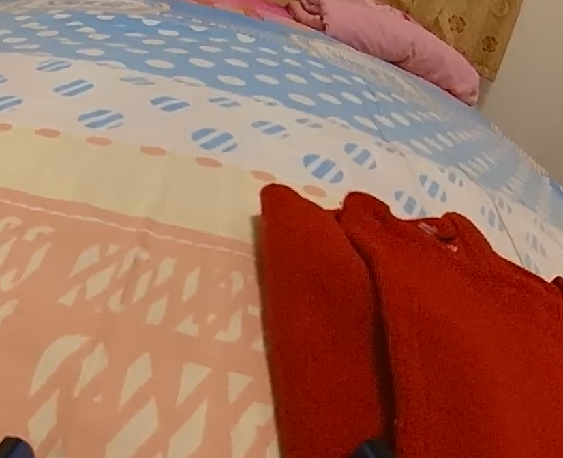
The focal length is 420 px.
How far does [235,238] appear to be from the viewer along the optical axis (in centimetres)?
19.1

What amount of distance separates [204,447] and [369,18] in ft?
4.036

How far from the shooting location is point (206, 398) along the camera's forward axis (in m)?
0.119

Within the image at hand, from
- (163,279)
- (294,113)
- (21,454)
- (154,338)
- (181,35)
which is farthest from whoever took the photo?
(181,35)

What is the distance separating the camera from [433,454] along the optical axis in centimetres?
11.0

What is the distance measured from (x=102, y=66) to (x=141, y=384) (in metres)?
0.318

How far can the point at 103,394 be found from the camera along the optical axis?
0.353 ft

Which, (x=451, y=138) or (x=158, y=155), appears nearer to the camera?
(x=158, y=155)

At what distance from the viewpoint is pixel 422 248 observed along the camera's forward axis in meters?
0.223

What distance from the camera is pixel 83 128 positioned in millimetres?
232

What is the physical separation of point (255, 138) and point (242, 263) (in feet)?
0.442

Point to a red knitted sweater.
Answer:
(494, 380)

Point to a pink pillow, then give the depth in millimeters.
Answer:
(400, 32), 1089 millimeters

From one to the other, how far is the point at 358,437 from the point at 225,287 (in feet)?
0.258

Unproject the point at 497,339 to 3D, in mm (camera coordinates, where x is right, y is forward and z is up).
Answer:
(114, 190, -49)

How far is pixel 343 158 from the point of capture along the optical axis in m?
0.315

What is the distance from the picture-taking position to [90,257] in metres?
0.151

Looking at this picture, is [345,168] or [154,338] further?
[345,168]

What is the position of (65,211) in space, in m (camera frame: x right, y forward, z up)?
(-0.094, 0.167, 0.011)
